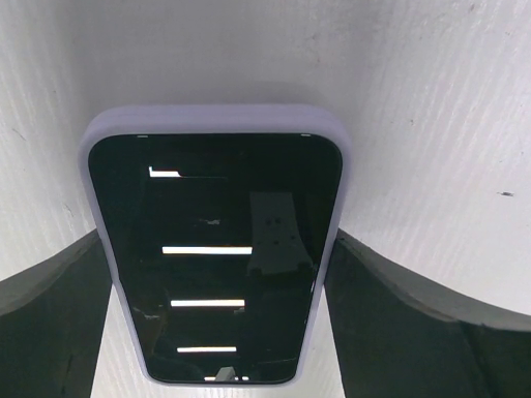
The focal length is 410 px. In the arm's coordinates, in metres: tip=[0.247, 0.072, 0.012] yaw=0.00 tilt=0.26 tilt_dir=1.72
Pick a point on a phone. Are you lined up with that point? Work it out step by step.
Phone: at (215, 201)
Spot straight below the gripper: (218, 234)
Error right in the picture ≈ 0.000 m
Error up in the picture ≈ 0.029 m
Picture right, in the arm's axes = (cos(yaw), sin(yaw)) = (cos(0.00), sin(0.00)) = (1.000, 0.000)
Picture up, in the arm's axes = (-sin(yaw), cos(yaw)) = (0.000, 1.000)
Move = error right × picture right + error up × picture up = 0.000 × (1.000, 0.000) + 0.029 × (0.000, 1.000) = (0.000, 0.029) m
Goal = tip + move = (0.247, 0.072) + (0.000, 0.029) = (0.247, 0.101) m
Distance to move = √(0.000² + 0.029²) = 0.029 m
Lined up (within 0.02 m)? 0.029 ≥ 0.02, so no
